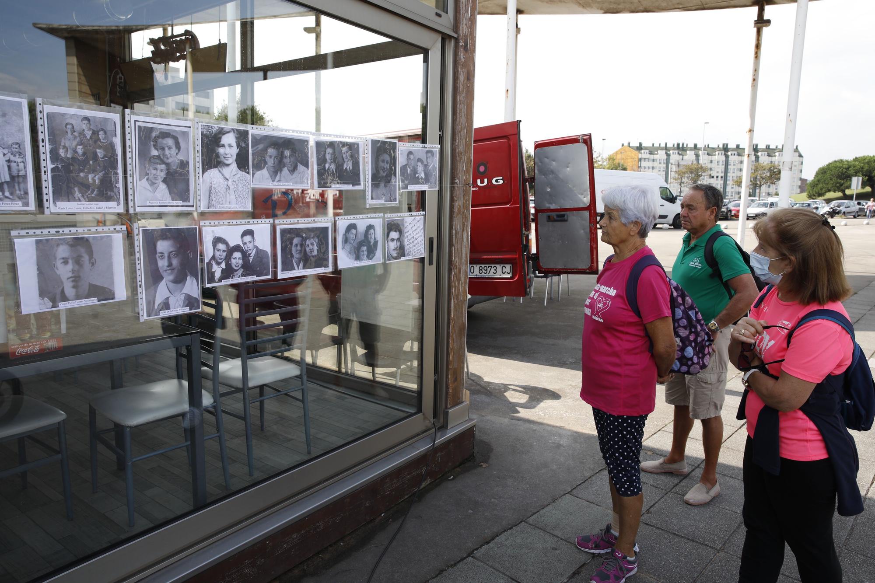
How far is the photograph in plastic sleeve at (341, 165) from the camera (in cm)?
254.3
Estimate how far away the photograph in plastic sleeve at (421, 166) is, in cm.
296.3
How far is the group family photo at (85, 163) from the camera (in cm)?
168.9
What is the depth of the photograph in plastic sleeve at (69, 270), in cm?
168.3
